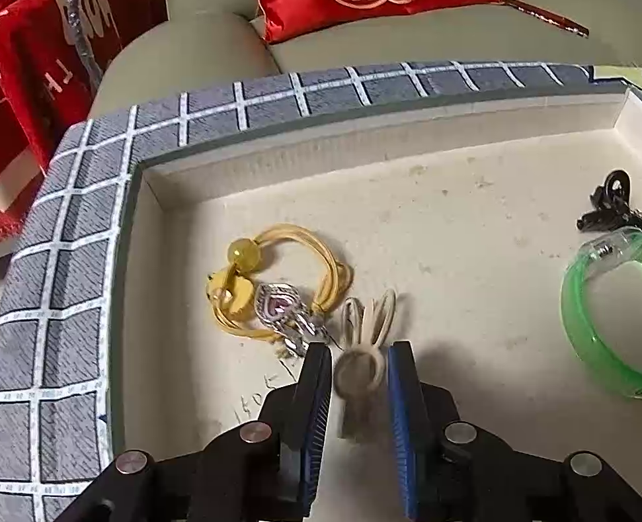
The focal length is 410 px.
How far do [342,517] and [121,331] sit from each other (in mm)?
94

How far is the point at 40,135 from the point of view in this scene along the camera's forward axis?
20.22 inches

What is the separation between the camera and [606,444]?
10.9 cm

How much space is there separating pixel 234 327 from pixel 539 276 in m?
0.124

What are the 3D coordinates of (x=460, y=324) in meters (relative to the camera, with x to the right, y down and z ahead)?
(0.052, 0.024, 0.145)

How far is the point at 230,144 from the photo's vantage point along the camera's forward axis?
0.178 meters

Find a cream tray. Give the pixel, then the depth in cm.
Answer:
[489,169], 19.2 cm

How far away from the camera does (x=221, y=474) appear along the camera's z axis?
0.066 metres

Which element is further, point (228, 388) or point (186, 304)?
point (186, 304)

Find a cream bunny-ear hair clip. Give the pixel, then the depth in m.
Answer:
(363, 341), 0.143 m

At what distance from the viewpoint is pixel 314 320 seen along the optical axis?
0.475ft

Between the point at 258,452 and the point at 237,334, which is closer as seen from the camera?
the point at 258,452

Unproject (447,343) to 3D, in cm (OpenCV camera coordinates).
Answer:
(4.6, 3.0, 14.1)

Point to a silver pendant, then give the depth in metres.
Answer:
[284, 311], 0.148 metres

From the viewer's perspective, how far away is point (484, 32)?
0.489m

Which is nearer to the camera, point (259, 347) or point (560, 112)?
point (259, 347)

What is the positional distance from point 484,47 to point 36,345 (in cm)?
56.7

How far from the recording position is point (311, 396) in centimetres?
9.2

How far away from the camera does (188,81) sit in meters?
0.390

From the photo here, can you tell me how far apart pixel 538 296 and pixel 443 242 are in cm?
4.7
